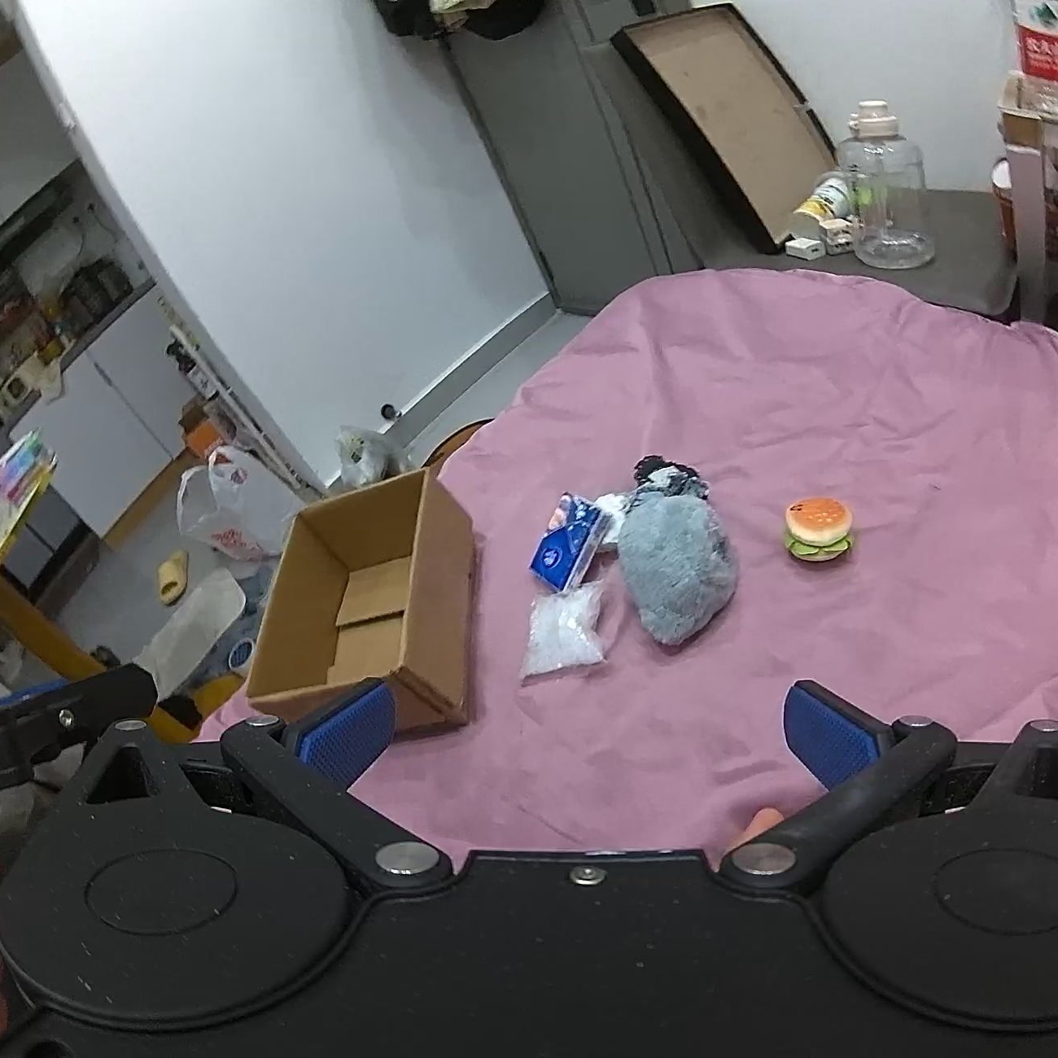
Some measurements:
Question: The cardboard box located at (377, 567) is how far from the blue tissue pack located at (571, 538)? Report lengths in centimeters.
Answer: 22.5

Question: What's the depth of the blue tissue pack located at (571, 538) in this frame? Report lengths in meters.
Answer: 0.478

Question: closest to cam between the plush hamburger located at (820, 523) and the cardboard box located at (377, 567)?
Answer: plush hamburger

